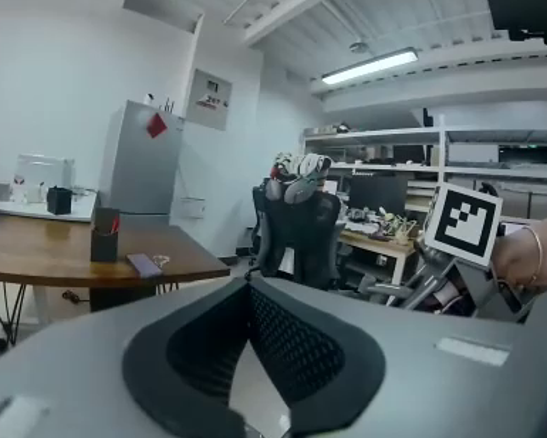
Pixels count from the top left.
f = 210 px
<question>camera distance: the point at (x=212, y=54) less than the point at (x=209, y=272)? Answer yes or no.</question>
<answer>no</answer>
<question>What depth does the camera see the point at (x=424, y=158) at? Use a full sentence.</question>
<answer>The distance between the lens and the point at (x=424, y=158) is 15.7 feet.</answer>
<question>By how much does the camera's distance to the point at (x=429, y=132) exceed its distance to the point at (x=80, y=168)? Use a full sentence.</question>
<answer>Behind the point at (x=80, y=168), at a greater camera distance, sits the point at (x=429, y=132), by 1.9 feet.</answer>
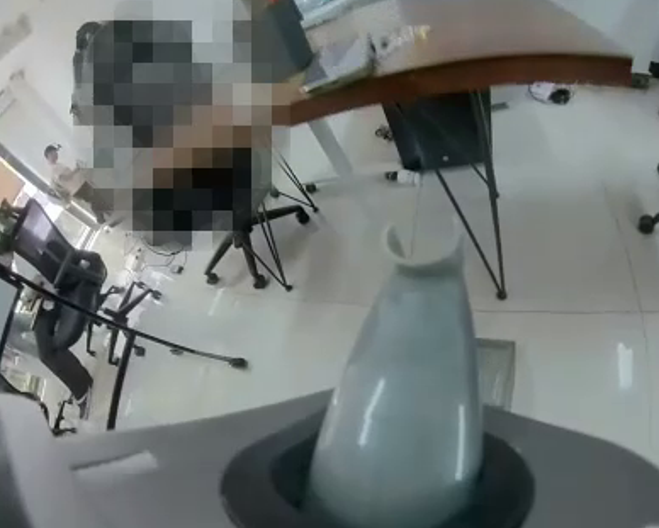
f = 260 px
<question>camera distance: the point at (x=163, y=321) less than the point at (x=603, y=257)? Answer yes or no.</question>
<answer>no</answer>
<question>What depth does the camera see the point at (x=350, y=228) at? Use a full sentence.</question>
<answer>The distance between the lens and the point at (x=350, y=228) is 3.8 feet.</answer>
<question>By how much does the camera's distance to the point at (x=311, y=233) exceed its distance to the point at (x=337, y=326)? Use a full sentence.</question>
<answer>Behind the point at (x=337, y=326), at a greater camera distance, sits the point at (x=311, y=233), by 1.0 feet.</answer>
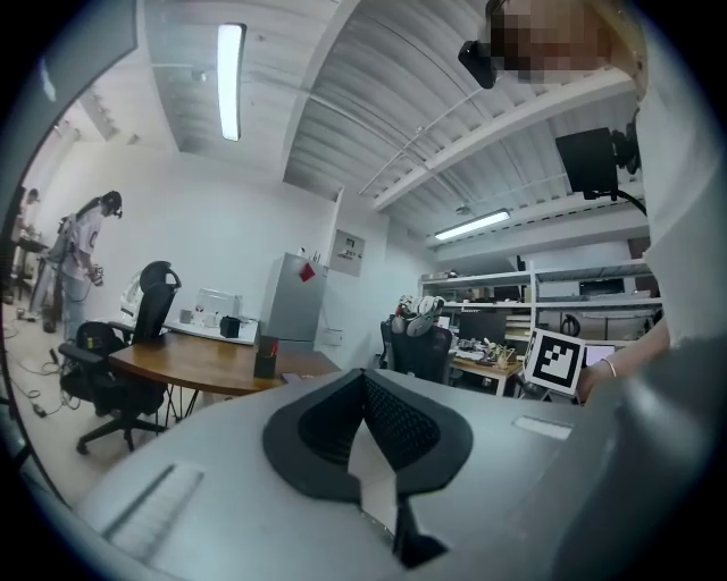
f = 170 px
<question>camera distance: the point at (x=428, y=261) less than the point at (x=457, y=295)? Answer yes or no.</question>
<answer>no</answer>
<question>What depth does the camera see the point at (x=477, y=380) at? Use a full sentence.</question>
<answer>The distance between the lens and the point at (x=477, y=380) is 7.3 feet.</answer>
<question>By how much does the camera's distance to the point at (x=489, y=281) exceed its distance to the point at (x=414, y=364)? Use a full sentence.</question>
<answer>Behind the point at (x=414, y=364), at a greater camera distance, sits the point at (x=489, y=281), by 4.1 feet.</answer>
